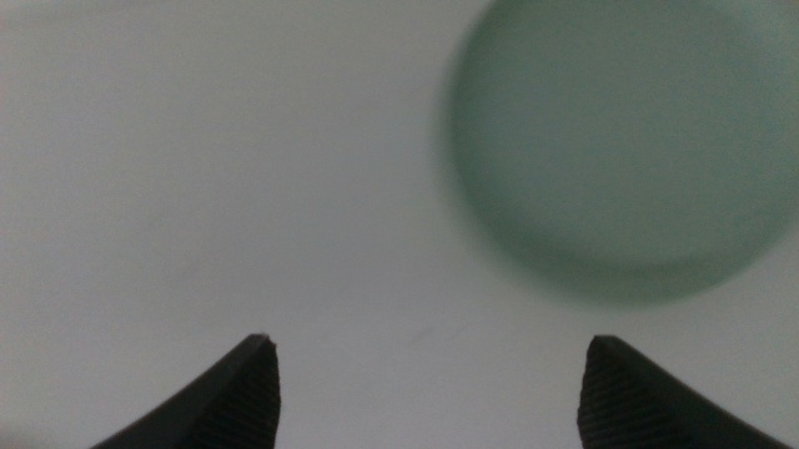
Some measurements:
The lateral correction needed for the mint green bowl @ (619, 142) is to the right.
Along the tool axis, the mint green bowl @ (619, 142) sits beyond the tool tip by 182 millimetres.
